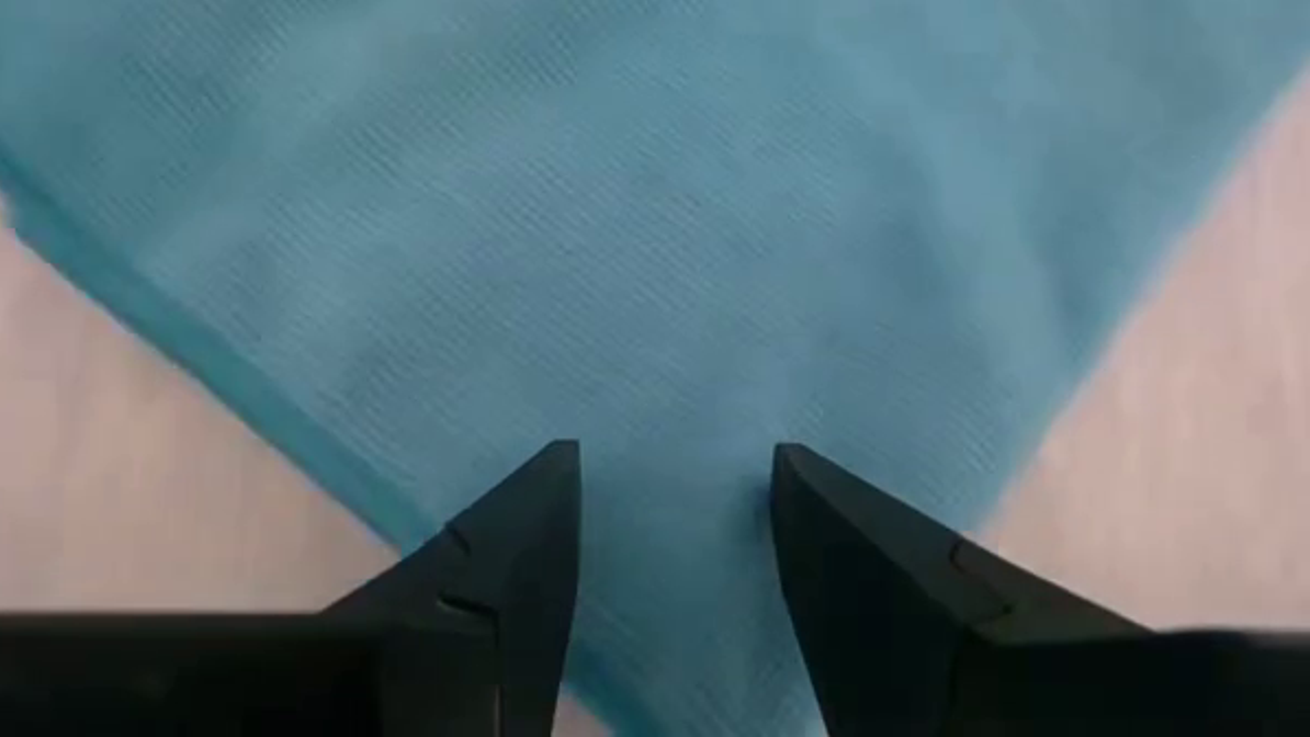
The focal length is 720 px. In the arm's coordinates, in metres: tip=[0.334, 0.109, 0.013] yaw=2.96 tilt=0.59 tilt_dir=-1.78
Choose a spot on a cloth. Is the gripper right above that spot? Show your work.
Cloth: at (683, 207)
Where the gripper would land: (674, 470)
Gap right in the image ≈ 0.003 m
Gap up in the image ≈ 0.047 m
Image right, in the arm's axes = (cos(yaw), sin(yaw)) = (cos(2.96), sin(2.96)) = (-0.984, 0.181)
Image up, in the arm's axes = (-sin(yaw), cos(yaw)) = (-0.181, -0.984)
Move = gap right · image right + gap up · image up = 0.003 · (-0.984, 0.181) + 0.047 · (-0.181, -0.984) = (-0.011, -0.046) m
Goal = tip + move = (0.334, 0.109) + (-0.011, -0.046) = (0.323, 0.063) m
Length of the move = √((-0.011)² + (-0.046)²) = 0.047 m
Lined up (within 0.02 m)? 0.047 ≥ 0.02, so no
